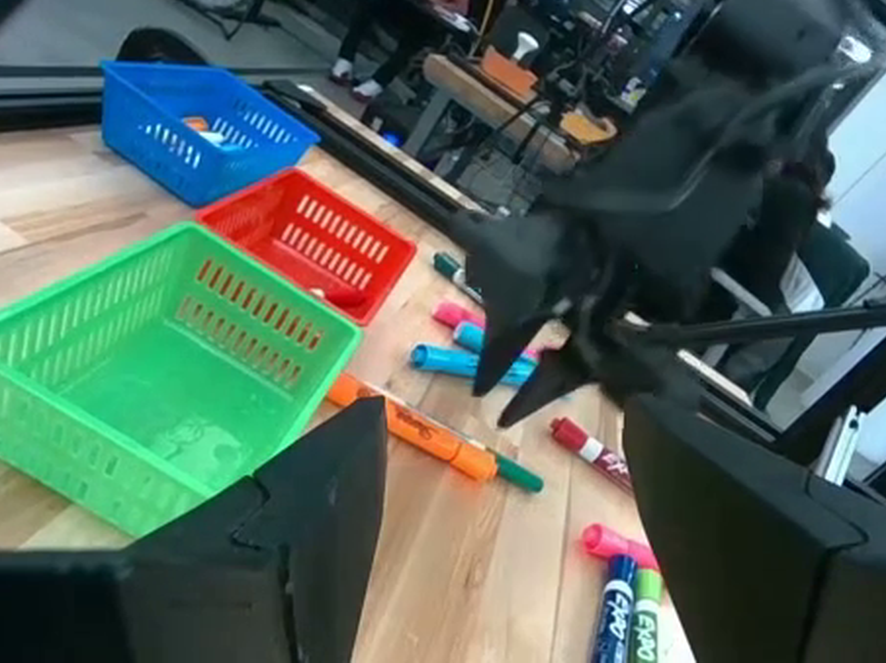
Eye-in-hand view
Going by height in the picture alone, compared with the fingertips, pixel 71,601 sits lower.
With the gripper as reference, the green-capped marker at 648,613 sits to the right.
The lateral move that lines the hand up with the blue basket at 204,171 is 18.7 centimeters left.
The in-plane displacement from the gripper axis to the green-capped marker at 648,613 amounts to 10.1 centimeters right and 22.8 centimeters down.
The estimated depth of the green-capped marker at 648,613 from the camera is 36.2 centimeters.
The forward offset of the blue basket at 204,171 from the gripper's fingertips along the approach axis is 35.6 centimeters.
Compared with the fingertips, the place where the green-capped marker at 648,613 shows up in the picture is lower.
